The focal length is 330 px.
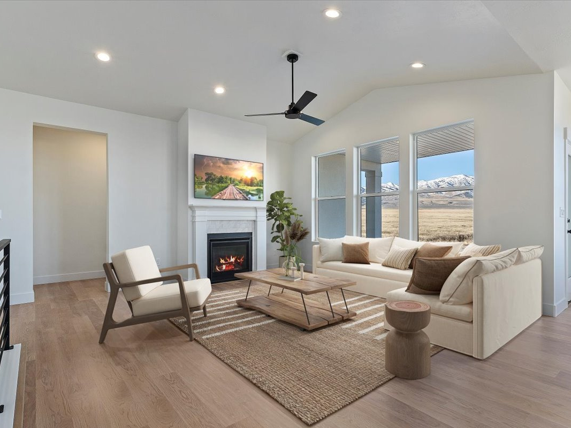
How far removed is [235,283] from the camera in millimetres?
5700

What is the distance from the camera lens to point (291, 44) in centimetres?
393

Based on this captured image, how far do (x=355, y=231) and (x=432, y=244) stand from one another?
1.80 m

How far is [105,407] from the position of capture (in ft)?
6.56

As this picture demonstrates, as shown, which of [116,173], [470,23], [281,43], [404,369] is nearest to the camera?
[404,369]

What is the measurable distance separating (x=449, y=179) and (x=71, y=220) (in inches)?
252

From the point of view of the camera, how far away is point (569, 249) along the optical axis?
4498mm

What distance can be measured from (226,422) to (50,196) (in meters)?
5.56

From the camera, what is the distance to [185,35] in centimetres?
366

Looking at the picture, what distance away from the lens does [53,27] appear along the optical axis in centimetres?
336

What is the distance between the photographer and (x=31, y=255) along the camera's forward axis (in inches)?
178

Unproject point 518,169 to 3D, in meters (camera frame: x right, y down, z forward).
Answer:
(2.90, -0.56, 4.11)

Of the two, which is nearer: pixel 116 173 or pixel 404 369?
pixel 404 369

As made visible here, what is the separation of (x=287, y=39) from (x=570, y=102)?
3.90 metres

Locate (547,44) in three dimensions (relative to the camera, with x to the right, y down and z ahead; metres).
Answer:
(2.63, -1.70, 3.31)

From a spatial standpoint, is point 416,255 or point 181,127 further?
point 181,127

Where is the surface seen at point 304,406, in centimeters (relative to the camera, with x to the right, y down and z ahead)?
(11, 118, 199)

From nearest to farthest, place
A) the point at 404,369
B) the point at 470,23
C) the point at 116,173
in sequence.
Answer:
1. the point at 404,369
2. the point at 470,23
3. the point at 116,173

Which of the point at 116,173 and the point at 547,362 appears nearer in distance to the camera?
the point at 547,362

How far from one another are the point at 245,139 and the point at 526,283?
15.9 feet

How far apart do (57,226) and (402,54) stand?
20.2 feet

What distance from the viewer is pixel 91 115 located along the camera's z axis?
513 centimetres

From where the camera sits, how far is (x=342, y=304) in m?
4.20
